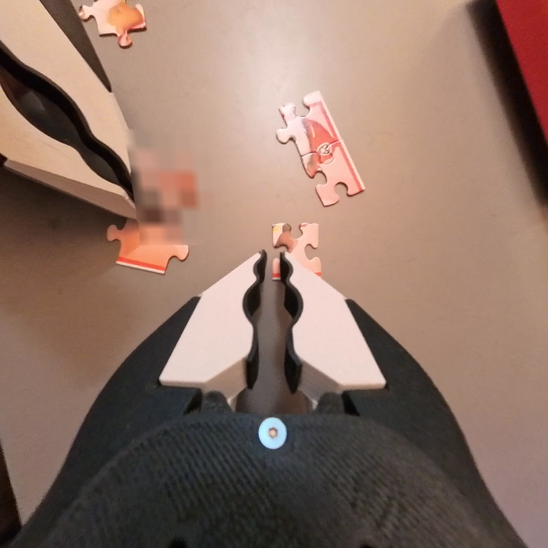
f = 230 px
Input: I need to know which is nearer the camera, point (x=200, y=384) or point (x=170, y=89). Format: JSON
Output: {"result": "point (x=200, y=384)"}
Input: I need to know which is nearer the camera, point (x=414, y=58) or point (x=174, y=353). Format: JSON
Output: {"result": "point (x=174, y=353)"}
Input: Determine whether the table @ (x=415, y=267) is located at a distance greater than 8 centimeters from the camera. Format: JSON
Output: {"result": true}
